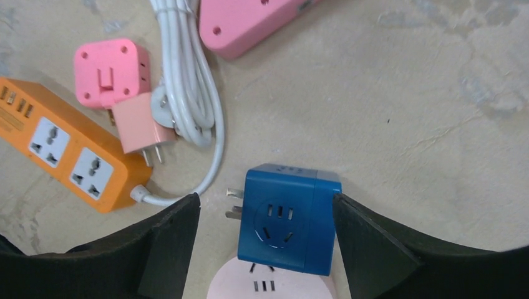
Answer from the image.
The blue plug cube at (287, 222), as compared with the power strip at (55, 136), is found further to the right in the image.
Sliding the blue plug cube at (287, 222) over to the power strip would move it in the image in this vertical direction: up.
